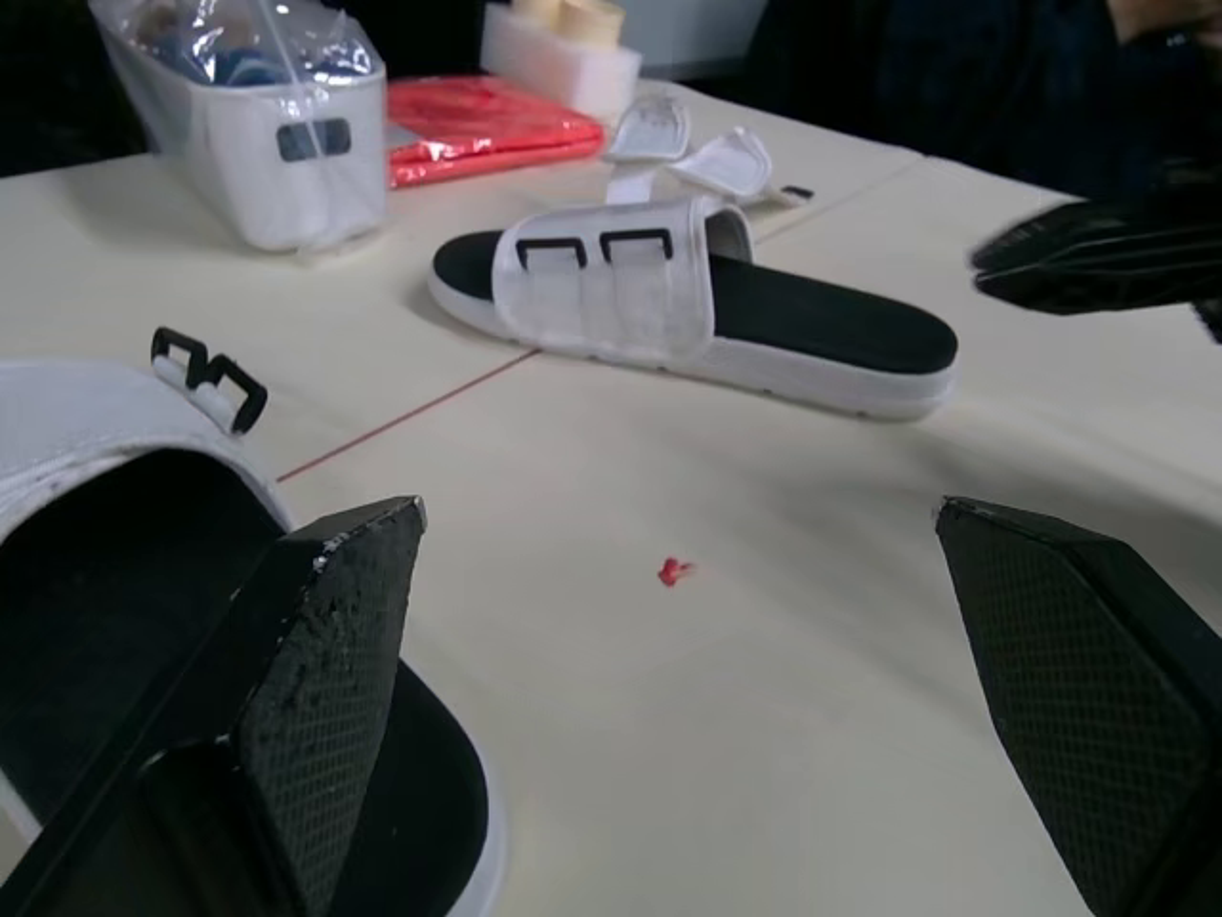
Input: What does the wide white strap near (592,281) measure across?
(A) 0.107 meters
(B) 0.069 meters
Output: (B)
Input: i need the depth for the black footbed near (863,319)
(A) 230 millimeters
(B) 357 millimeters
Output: (B)
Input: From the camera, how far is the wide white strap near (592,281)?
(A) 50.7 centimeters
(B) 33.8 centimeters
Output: (B)
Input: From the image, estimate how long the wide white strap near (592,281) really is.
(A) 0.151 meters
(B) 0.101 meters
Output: (B)
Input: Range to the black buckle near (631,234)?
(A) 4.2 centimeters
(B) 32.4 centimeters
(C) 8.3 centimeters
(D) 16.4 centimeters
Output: (B)
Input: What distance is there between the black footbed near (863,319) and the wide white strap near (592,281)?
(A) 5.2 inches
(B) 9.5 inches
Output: (A)
